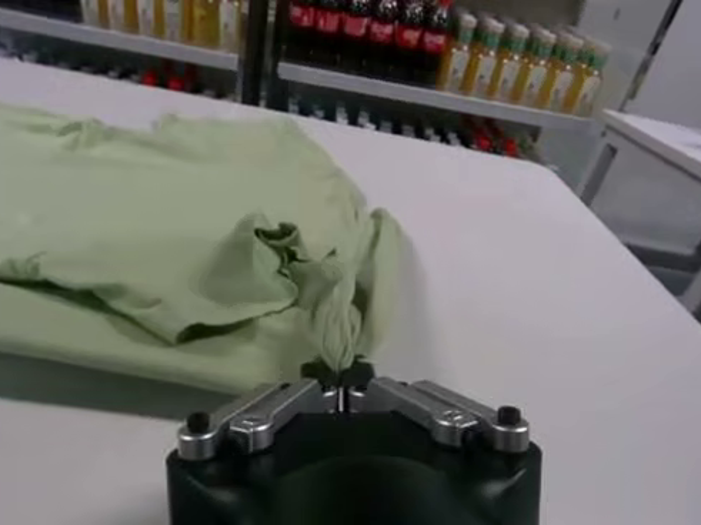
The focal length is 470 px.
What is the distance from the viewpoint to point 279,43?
1.246m

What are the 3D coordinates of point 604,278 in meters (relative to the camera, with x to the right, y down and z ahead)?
(0.216, 0.014, 0.413)

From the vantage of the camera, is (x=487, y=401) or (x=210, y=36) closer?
(x=487, y=401)

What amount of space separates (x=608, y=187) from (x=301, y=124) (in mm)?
2054

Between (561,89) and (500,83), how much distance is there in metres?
0.171

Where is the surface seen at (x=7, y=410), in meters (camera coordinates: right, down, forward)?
(-0.149, 0.064, 0.196)

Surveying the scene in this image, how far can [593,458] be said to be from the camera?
9.60 inches

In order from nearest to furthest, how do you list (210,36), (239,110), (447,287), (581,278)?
1. (447,287)
2. (581,278)
3. (239,110)
4. (210,36)

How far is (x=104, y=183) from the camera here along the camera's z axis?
0.366m

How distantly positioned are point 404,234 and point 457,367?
0.508ft

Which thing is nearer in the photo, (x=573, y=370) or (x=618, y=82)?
(x=573, y=370)

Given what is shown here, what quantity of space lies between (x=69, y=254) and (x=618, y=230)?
2.543 meters

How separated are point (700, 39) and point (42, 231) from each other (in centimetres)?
227.7

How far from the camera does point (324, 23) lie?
1246 mm

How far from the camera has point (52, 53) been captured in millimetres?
1446

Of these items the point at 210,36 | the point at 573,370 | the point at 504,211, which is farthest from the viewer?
the point at 210,36

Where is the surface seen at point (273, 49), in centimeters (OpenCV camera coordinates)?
(-20.3, -55.8, 123.2)

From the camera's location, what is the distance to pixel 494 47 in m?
1.285

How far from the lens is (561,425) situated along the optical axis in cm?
25.8

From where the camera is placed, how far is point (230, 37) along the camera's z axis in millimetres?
1250

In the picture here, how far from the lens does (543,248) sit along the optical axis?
439mm

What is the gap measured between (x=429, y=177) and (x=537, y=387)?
306 millimetres

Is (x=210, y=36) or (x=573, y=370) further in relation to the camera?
(x=210, y=36)
